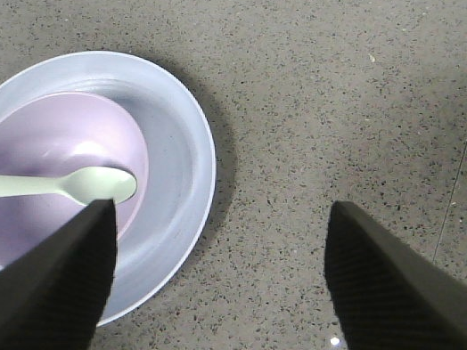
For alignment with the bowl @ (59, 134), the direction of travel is left.
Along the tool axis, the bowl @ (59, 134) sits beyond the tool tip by 232 millimetres.
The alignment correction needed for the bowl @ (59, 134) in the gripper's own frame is 132 millimetres left and 66 millimetres down.
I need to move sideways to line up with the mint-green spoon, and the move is 101 millimetres left.
